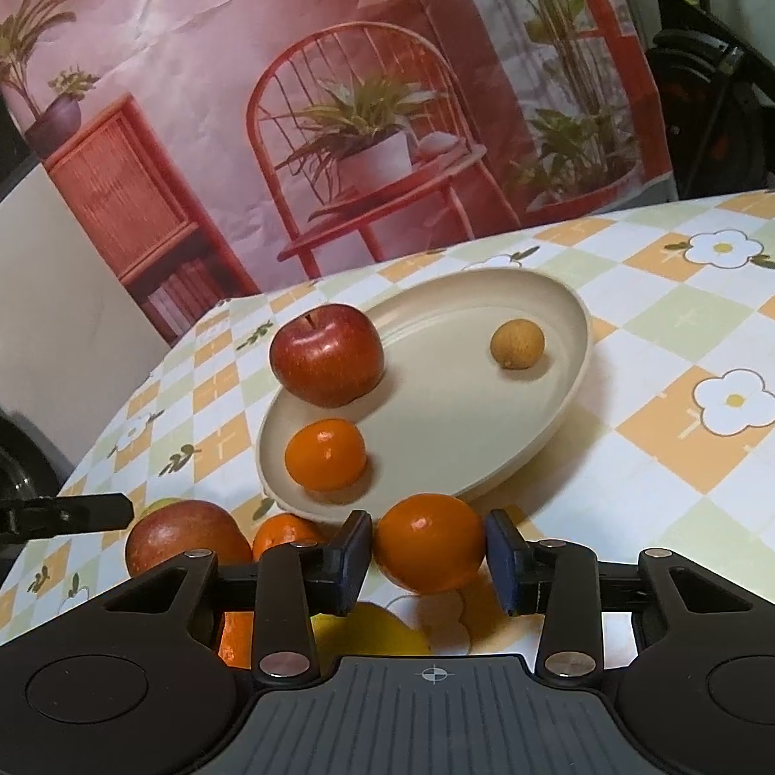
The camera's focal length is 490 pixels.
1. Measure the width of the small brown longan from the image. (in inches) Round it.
1 inch
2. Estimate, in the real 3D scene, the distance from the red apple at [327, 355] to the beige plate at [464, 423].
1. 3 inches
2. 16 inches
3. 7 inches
1
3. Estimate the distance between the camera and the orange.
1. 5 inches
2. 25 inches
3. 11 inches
1
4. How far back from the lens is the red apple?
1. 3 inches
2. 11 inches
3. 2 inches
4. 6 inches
2
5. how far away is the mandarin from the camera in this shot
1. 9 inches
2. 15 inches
1
